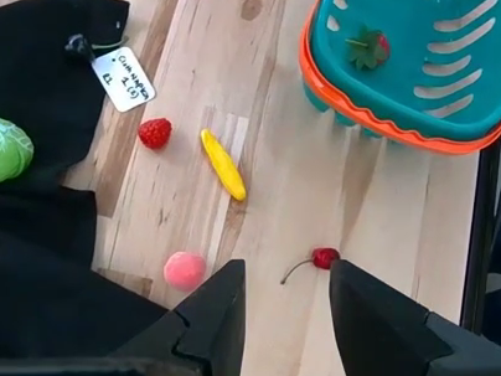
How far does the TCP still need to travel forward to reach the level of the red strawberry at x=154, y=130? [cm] Around 22.9 centimetres.
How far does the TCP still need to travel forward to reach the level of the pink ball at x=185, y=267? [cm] Around 17.9 centimetres.
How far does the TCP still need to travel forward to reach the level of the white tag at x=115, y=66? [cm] Around 26.2 centimetres.
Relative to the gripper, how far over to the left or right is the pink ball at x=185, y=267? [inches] 2.6 inches to the left.
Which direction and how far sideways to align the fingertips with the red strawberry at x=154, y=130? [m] 0.094 metres to the left.
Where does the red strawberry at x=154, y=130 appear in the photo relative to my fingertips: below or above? Above.
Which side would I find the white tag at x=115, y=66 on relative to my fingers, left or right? Left.
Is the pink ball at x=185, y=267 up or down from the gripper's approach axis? Down.
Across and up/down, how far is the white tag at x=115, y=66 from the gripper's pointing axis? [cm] 13.1 centimetres to the left / 5.5 centimetres up.
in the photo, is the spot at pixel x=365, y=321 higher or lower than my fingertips Lower.
